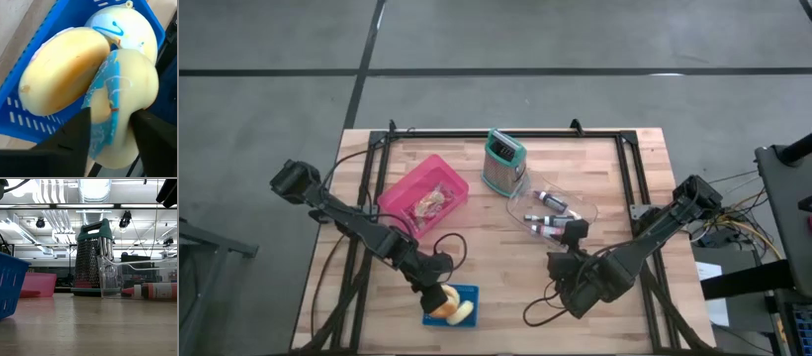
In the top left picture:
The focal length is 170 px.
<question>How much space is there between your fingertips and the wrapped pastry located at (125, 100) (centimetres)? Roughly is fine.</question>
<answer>Around 2 cm, I'd say.</answer>
